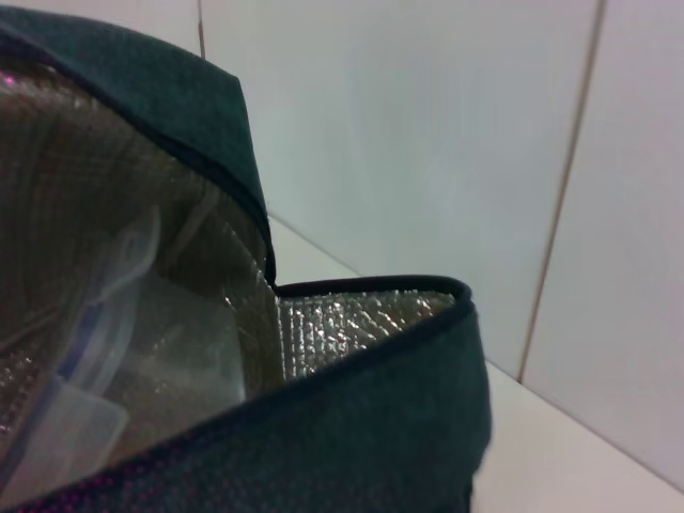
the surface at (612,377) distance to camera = 35 centimeters
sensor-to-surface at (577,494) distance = 36 centimeters
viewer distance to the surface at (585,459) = 38 centimeters
